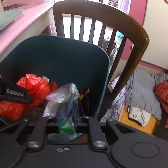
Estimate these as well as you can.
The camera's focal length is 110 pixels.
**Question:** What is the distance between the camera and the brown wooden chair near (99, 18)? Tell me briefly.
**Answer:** The brown wooden chair near (99, 18) has a depth from the camera of 37.8 cm.

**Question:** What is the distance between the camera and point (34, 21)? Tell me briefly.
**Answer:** Point (34, 21) has a depth from the camera of 33.6 cm.

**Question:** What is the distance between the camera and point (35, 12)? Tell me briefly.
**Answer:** Point (35, 12) has a depth from the camera of 36.8 cm.

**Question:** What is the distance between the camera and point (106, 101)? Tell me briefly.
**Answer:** Point (106, 101) has a depth from the camera of 52.0 cm.

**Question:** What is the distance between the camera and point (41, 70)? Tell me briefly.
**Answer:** Point (41, 70) has a depth from the camera of 33.5 cm.

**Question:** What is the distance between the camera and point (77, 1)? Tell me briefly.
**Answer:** Point (77, 1) has a depth from the camera of 38.3 cm.

